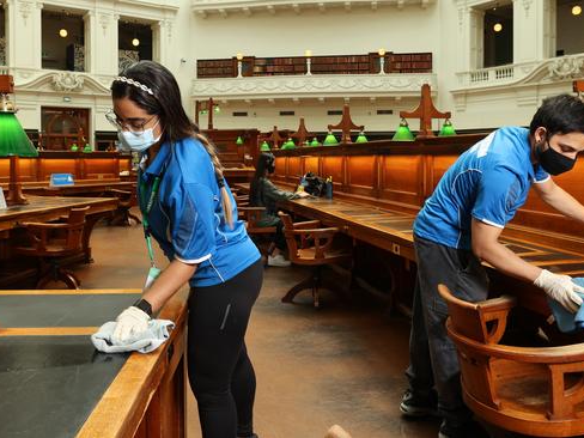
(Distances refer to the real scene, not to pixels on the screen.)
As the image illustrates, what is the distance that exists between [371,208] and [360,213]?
48cm

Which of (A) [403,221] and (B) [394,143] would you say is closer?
(A) [403,221]

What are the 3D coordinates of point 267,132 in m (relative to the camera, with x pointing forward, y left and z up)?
(21.17, 0.85, 3.00)

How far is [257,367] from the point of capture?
369cm

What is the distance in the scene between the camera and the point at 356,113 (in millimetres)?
21353

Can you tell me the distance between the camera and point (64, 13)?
69.0 feet

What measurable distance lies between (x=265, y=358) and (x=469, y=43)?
59.9ft

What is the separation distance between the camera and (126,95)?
4.93ft

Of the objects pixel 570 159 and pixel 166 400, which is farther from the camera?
pixel 570 159

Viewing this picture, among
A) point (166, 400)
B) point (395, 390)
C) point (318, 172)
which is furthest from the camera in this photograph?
point (318, 172)

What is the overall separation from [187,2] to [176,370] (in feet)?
71.2

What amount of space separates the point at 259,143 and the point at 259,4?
712cm

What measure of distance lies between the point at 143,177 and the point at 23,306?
542mm

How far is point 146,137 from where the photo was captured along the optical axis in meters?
1.56

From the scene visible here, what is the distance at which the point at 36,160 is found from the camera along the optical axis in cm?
1164

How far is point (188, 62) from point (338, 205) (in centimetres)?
1697

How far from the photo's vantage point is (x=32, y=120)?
18673 millimetres

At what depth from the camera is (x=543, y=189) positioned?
2414 mm

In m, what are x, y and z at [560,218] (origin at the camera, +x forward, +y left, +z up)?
(3.18, -1.36, 0.00)

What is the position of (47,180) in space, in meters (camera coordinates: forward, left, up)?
(11.76, 4.79, 0.76)

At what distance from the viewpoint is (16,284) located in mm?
5760

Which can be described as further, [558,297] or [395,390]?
[395,390]

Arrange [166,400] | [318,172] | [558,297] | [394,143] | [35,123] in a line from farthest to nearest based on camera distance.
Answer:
[35,123]
[318,172]
[394,143]
[558,297]
[166,400]
